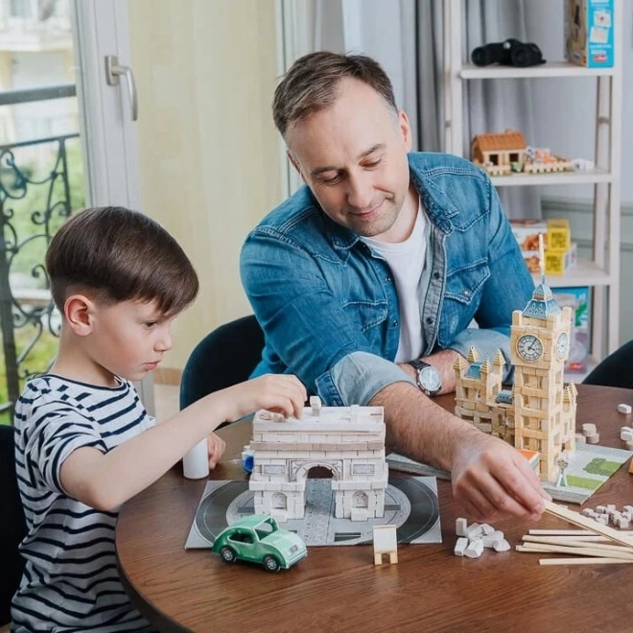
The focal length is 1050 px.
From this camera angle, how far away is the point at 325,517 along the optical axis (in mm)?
1346

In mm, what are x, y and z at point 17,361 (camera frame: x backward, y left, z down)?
(-2869, 814, 122)

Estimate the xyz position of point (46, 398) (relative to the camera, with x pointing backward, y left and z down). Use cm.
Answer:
(-146, 37, 11)

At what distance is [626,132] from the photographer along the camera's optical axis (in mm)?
3402

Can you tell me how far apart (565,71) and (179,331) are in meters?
1.51

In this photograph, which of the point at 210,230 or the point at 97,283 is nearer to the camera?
the point at 97,283

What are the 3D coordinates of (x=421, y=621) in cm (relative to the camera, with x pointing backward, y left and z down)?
(-112, -11, 32)

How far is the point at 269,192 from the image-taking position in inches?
142

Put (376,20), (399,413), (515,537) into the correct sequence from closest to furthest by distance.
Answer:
(515,537) < (399,413) < (376,20)

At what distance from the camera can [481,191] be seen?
79.5 inches

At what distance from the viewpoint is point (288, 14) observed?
348 centimetres

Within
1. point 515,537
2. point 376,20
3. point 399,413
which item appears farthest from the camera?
point 376,20

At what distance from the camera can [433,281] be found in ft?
6.30

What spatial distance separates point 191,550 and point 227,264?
2.34m

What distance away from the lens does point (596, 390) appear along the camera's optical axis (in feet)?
5.98

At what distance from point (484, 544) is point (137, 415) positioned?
1.94 feet

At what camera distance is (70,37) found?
2805 mm

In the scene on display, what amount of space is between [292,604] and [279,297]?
72cm

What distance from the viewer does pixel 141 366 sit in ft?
4.98

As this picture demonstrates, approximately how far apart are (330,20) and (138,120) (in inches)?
26.9

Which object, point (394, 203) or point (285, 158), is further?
point (285, 158)

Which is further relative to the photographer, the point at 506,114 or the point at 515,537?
the point at 506,114

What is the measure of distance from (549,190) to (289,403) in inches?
96.1
